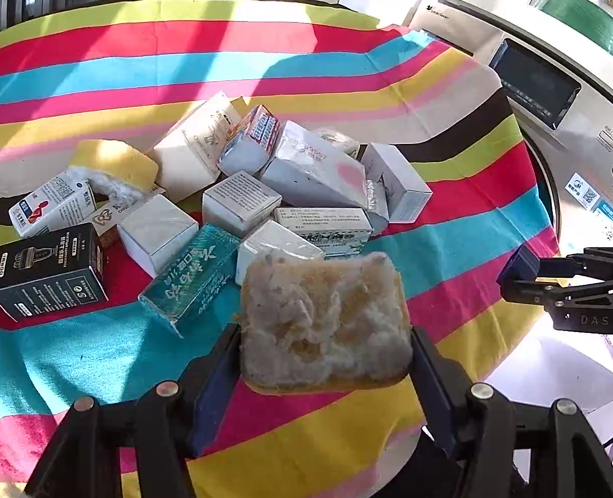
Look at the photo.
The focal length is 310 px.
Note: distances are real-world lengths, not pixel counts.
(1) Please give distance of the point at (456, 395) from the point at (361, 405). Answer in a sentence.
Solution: The point at (456, 395) and the point at (361, 405) are 0.118 meters apart.
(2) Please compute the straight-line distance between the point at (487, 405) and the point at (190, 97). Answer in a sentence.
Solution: The distance separating the point at (487, 405) and the point at (190, 97) is roughly 0.374 meters.
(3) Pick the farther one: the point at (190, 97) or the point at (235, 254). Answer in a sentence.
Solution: Of the point at (190, 97) and the point at (235, 254), the one sitting further away is the point at (190, 97).
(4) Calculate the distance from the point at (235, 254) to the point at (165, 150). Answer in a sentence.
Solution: As the crow flies, the point at (235, 254) to the point at (165, 150) is 0.092 meters.
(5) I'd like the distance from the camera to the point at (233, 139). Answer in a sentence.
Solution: The point at (233, 139) has a depth from the camera of 0.203 meters.
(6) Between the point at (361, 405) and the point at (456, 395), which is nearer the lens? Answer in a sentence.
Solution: Of the two, the point at (456, 395) and the point at (361, 405), the one nearest the camera is the point at (456, 395).
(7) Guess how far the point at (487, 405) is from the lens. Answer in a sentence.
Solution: The point at (487, 405) lies at roughly 0.063 meters from the camera.
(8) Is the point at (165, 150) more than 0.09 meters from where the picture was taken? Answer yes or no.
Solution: yes
